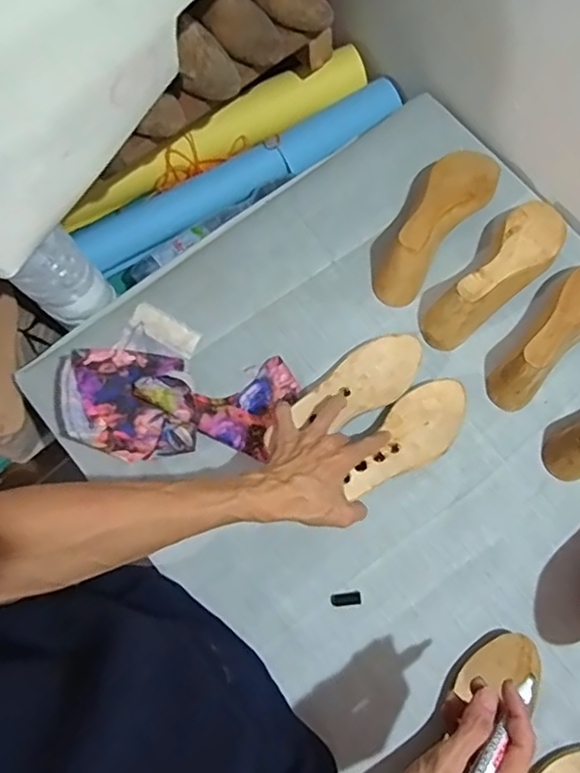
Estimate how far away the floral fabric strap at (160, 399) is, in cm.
69.3
